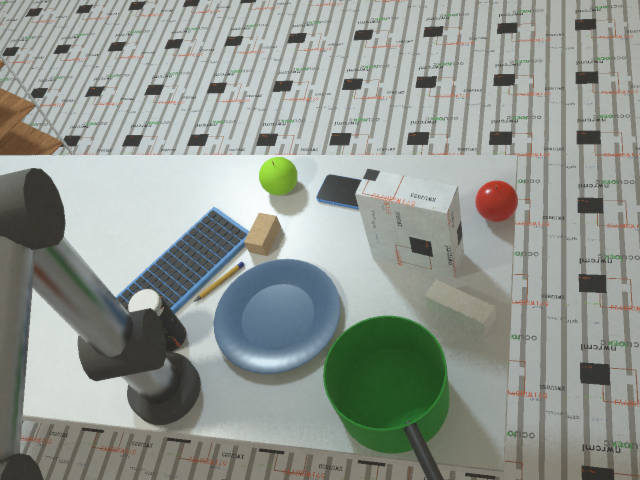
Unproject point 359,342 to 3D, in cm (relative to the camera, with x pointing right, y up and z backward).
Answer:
(6.9, -17.9, -126.0)

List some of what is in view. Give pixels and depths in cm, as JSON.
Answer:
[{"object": "box", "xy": [262, 234], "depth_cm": 147.0}, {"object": "plate", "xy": [277, 316], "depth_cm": 139.1}]

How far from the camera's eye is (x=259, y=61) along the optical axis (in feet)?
9.489

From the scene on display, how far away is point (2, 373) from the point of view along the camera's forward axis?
2.789ft

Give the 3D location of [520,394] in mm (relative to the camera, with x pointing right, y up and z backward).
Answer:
(526, -405, -1893)

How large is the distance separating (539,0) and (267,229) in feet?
5.976

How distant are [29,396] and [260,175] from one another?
25.09 inches

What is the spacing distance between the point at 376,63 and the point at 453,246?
5.249ft

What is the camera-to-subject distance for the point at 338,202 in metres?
1.515

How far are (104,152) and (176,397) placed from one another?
5.572ft

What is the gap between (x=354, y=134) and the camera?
2.553 m

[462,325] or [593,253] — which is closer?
[462,325]

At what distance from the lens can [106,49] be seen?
3.157m

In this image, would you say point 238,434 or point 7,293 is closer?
point 7,293

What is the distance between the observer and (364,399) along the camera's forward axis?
125.7 cm

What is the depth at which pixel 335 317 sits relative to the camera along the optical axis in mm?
1351

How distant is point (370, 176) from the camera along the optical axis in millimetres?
1277

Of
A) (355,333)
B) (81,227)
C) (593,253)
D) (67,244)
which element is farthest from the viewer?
(593,253)
